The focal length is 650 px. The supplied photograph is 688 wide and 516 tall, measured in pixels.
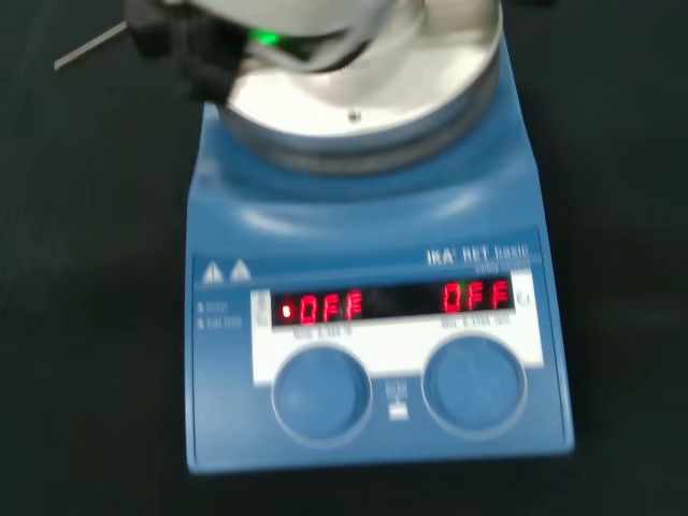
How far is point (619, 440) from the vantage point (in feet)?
0.963

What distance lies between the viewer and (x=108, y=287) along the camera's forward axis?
35.2cm

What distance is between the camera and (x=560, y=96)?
1.284 ft

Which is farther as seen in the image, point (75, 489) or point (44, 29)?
point (44, 29)

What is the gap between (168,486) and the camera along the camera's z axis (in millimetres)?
301

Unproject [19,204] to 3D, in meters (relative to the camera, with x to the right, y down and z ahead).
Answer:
(-0.188, -0.031, 0.381)

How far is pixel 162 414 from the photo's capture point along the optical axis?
1.036ft

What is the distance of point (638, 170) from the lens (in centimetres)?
36.1

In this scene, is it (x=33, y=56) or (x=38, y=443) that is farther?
(x=33, y=56)

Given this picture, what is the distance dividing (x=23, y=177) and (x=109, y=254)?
0.271 ft

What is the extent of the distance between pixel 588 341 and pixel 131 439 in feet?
0.727

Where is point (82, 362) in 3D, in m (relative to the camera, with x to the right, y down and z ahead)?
(-0.133, 0.052, 0.332)

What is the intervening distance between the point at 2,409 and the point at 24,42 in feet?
0.858

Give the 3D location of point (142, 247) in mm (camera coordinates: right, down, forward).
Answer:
(-112, -6, 360)

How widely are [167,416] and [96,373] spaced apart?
4.5cm

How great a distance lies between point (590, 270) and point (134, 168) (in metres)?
0.261

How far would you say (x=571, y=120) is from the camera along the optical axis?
1.251 feet

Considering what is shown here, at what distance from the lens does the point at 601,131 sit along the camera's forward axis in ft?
1.233

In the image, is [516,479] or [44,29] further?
[44,29]

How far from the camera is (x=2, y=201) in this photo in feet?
1.263

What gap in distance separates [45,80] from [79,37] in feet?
0.138
